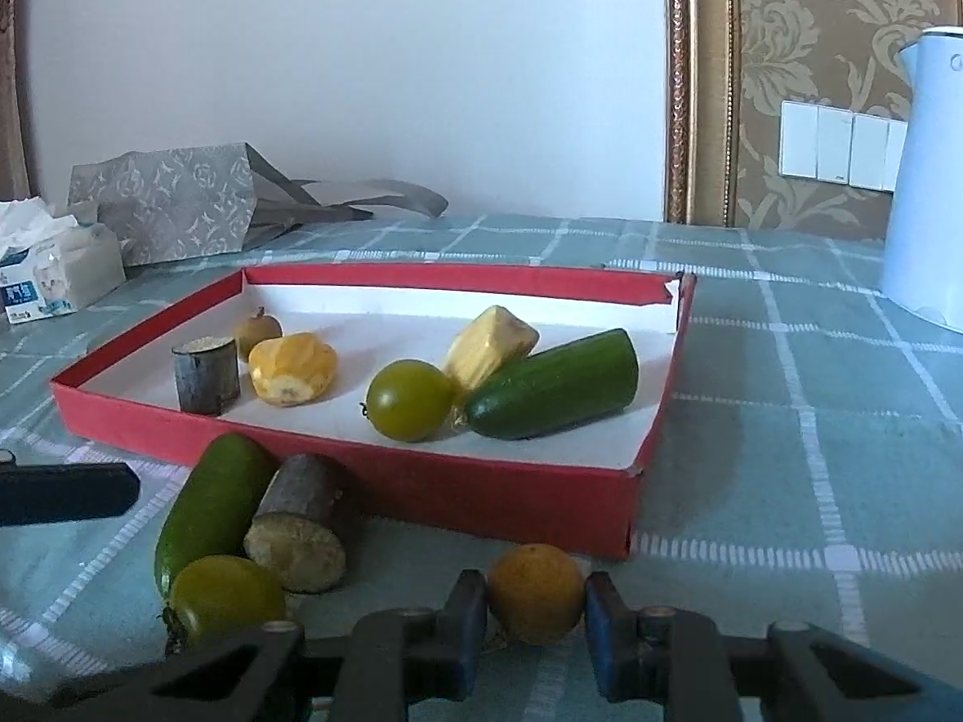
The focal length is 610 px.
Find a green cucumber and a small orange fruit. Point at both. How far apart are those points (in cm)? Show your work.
Green cucumber: at (214, 503), depth ≈ 18.3 cm
Small orange fruit: at (535, 591), depth ≈ 13.6 cm
Gap across the image ≈ 10.8 cm
Depth gap = 18.3 - 13.6 = 4.7 cm
Total distance = √(gap across the image² + depth gap²) = √(10.8² + 4.7²) = 11.8 cm
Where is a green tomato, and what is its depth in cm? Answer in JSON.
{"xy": [225, 596], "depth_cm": 14.9}
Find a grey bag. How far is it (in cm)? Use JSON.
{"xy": [170, 204], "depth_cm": 53.8}
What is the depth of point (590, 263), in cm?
47.1
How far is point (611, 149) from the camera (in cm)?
72.2
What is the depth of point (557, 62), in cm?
67.3
